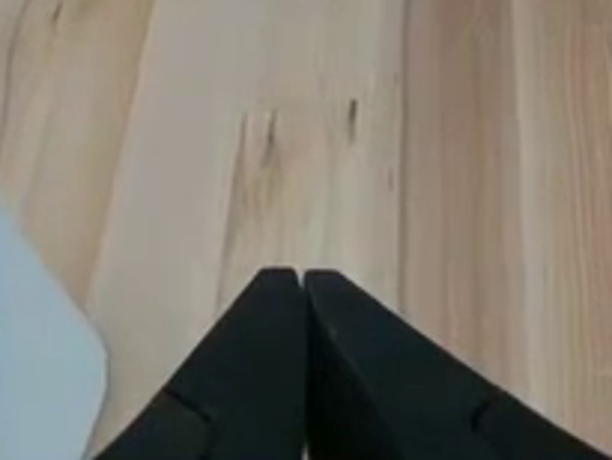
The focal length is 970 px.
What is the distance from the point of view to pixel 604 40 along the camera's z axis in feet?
0.951

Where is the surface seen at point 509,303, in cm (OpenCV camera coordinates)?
(5.2, 1.8, 25.8)

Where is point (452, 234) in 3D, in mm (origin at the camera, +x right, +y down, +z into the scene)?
(40, 1, 273)

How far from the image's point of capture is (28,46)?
369 mm

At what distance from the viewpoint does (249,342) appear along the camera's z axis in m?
0.085

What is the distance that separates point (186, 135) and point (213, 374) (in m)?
0.248

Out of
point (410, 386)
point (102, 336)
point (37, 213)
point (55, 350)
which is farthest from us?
point (37, 213)

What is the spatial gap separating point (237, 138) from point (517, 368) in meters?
0.117

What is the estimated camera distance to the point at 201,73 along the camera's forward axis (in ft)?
1.093

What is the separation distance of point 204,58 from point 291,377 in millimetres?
270

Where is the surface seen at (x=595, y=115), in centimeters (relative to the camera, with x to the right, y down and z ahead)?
(8.1, -3.3, 27.8)

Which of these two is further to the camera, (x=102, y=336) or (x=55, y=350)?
(x=102, y=336)

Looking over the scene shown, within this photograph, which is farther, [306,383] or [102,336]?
[102,336]

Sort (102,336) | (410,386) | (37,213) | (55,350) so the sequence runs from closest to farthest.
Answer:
(410,386), (55,350), (102,336), (37,213)

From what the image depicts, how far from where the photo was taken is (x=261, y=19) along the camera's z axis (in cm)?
33.8

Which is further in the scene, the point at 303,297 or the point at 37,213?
the point at 37,213

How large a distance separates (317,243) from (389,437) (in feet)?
0.697

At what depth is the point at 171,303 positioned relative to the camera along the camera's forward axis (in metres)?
0.288

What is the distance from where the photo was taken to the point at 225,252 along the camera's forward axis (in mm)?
292

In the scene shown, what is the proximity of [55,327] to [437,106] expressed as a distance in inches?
5.13

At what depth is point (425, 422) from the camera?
7.2cm

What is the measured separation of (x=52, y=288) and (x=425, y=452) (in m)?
0.202

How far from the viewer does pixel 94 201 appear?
1.041 ft
